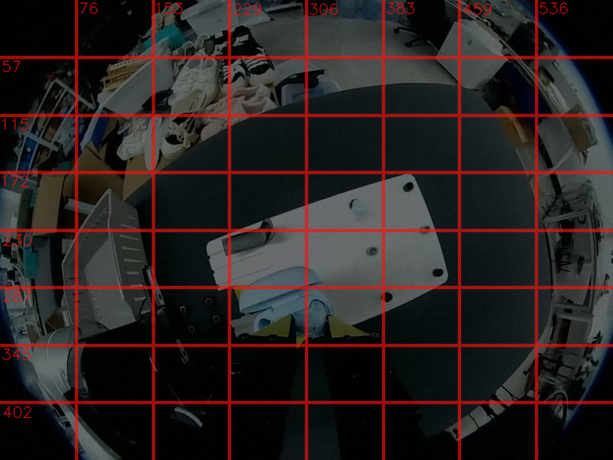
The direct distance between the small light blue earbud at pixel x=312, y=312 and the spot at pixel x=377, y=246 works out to 6 in.
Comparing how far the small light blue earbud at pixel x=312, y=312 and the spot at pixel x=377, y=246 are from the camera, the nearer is the small light blue earbud at pixel x=312, y=312.
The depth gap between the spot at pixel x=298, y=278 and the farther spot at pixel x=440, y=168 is 6 in.
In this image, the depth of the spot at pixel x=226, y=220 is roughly 10 in.
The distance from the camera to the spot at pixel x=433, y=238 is 9 in.
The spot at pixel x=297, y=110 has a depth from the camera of 11 in.
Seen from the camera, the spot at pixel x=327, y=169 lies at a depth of 10 in.
